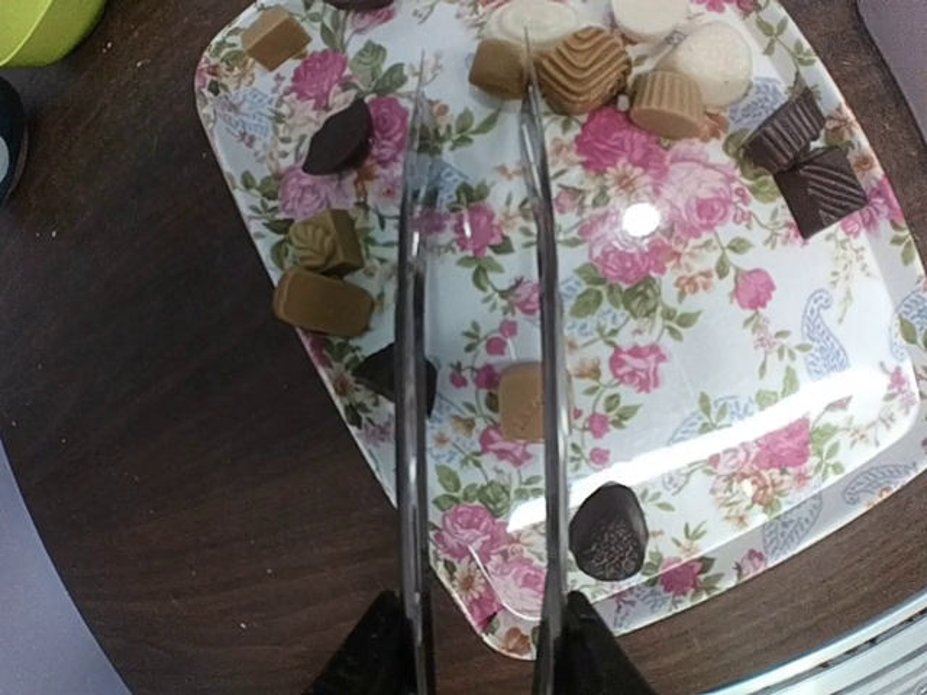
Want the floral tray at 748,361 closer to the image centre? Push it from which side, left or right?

Right.

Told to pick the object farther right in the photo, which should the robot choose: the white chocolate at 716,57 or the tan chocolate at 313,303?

The white chocolate.

